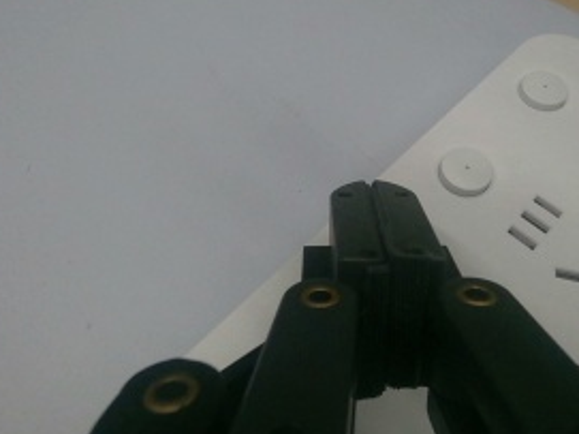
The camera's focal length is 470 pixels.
When the round push button @ <464, 167> is spotted after the white power strip @ <558, 172> during a straight side-to-side glance across the photo, toward which side, right or left, is the glance moving?
left
To push the white power strip @ <558, 172> toward the round push button @ <464, 167>, which side of the white power strip @ <558, 172> does my hand go on, right or left, from the camera's view?
right
